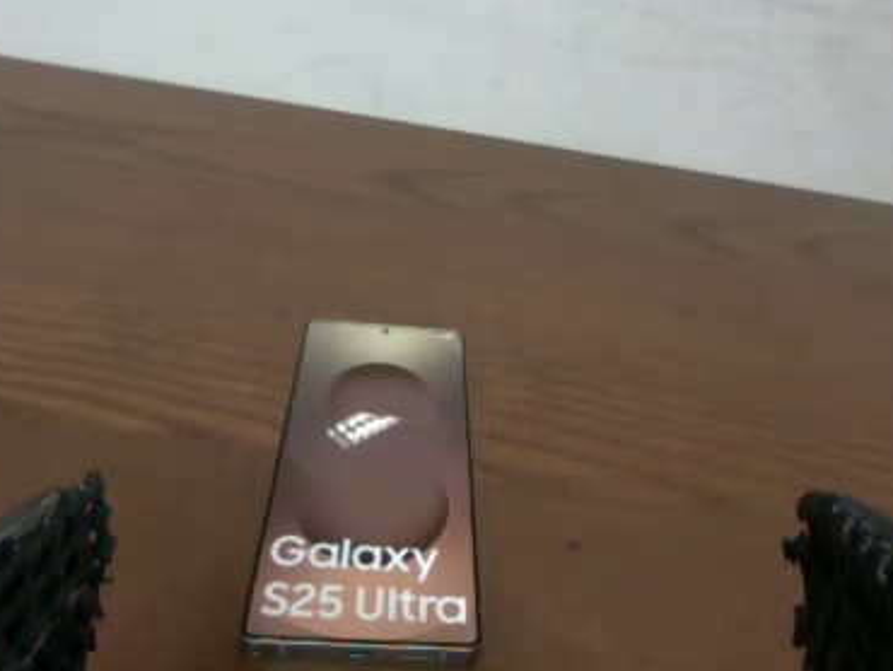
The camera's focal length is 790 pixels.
How far are the fingers' ends from the phone @ column 365, row 594?
18.2 centimeters.
